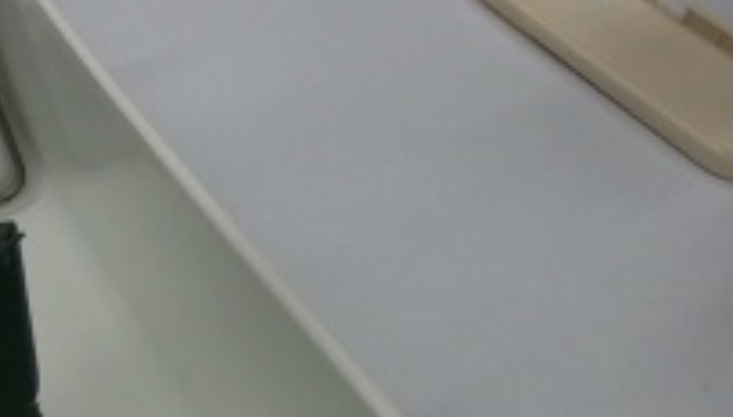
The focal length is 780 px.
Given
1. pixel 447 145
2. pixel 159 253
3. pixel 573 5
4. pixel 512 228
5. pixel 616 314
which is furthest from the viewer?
pixel 573 5

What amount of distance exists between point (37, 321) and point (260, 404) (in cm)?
10.2

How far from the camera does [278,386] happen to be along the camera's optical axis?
0.152 meters

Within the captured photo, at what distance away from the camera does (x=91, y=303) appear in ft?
0.780

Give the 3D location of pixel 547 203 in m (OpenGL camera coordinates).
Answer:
(0.067, 0.002, -0.290)

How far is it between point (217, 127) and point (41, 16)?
0.371 feet

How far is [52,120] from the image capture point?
0.761ft

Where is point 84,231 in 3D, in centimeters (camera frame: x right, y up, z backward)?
(-9.0, -0.7, -24.8)

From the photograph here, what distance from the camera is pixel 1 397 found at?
0.084m

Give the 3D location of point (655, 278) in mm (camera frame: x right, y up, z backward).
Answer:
(99, -24, -270)

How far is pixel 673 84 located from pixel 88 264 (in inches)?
10.20

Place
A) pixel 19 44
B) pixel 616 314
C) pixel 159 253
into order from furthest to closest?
pixel 616 314
pixel 19 44
pixel 159 253

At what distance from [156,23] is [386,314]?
0.186 m

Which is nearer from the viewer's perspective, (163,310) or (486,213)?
(163,310)

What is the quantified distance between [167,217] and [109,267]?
7.9 cm

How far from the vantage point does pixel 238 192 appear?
0.918 feet

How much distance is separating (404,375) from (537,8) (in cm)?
22.3

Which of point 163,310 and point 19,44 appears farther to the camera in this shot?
point 19,44

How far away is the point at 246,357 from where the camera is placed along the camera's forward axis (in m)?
0.161

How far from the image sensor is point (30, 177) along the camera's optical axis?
0.268m

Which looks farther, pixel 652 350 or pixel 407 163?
pixel 407 163

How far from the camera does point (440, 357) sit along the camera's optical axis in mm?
238

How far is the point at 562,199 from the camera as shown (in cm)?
29.2
